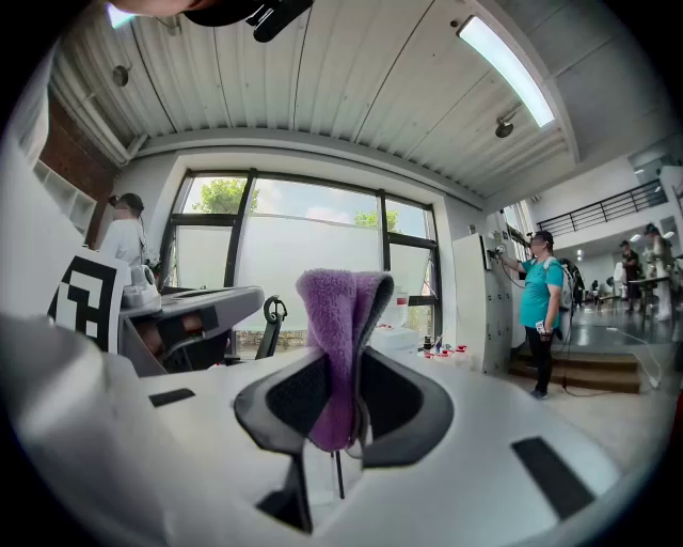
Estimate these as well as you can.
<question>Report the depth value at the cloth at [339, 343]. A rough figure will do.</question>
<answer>0.1m.</answer>
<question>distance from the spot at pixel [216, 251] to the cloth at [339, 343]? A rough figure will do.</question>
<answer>1.9m.</answer>
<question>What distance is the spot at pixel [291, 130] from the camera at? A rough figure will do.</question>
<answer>1.4m.</answer>
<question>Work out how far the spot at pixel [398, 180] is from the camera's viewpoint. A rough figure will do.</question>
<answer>1.8m.</answer>
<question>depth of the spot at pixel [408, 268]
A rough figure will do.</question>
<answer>2.1m.</answer>
